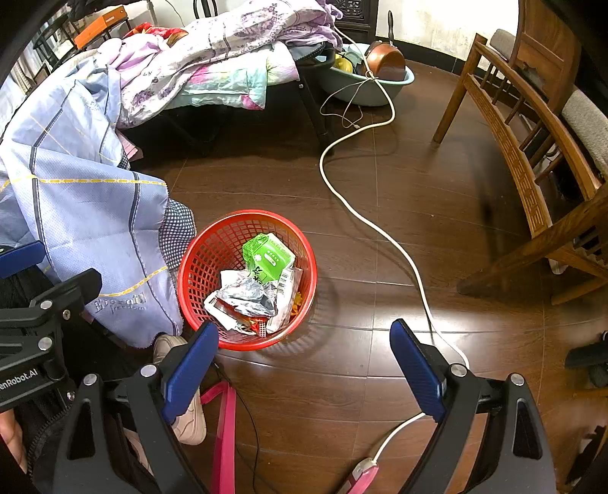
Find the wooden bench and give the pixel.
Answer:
(532,182)

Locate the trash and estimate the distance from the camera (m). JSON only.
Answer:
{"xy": [251, 296], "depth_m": 0.329}

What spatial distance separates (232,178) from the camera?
0.607m

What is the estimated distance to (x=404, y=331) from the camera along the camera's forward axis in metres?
0.094

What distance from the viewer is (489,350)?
414mm

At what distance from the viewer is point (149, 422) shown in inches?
1.69

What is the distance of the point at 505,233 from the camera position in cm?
51.2

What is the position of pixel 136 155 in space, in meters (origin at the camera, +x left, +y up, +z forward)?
(0.537, 0.331, 0.546)

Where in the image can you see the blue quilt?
[87,213]

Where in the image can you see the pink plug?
[361, 471]

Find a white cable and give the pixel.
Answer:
(363, 219)

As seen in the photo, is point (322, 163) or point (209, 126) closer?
point (322, 163)

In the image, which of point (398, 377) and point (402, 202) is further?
point (402, 202)

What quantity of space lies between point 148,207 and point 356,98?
27.62 inches

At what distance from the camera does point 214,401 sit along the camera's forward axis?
0.419 meters

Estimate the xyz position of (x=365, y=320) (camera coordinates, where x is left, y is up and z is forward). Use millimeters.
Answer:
(-125, -127, 465)

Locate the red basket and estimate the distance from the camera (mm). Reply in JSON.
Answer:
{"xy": [198, 266], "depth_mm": 357}

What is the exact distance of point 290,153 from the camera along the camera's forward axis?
24.69 inches

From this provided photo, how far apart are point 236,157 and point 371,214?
42.4 cm

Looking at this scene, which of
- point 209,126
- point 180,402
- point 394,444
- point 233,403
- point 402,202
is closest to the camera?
point 180,402

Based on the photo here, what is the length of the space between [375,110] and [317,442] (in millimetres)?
1005

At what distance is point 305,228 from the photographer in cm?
54.2

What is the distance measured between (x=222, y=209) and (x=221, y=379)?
1.354ft
